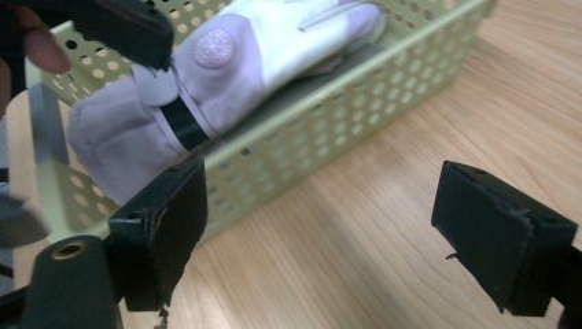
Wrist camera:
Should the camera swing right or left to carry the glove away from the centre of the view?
right

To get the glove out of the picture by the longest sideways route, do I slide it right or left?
right

